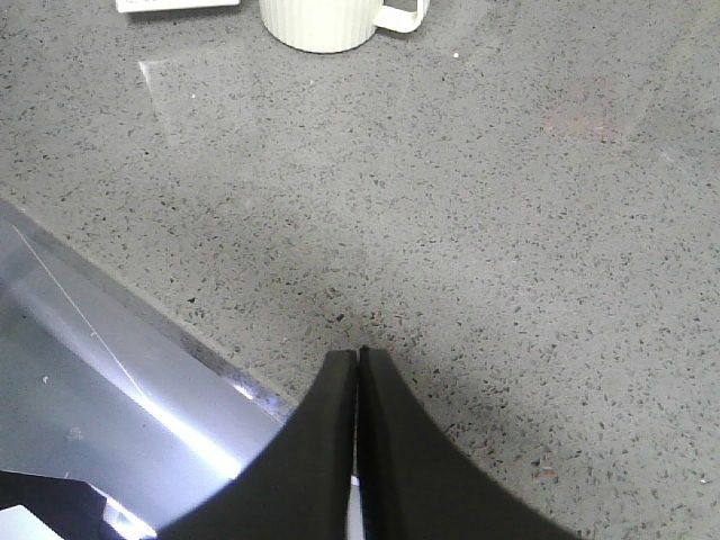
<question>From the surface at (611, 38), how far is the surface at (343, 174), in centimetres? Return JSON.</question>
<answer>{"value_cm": 21.9}</answer>
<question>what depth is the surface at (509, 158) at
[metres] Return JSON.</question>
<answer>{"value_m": 0.304}</answer>
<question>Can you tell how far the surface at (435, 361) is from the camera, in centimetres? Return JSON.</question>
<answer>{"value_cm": 23.5}</answer>
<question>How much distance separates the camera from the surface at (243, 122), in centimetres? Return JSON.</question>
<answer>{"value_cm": 30.0}</answer>
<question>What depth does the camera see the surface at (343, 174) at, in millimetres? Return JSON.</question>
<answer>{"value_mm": 287}</answer>
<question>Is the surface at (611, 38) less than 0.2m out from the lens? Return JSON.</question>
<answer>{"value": false}</answer>
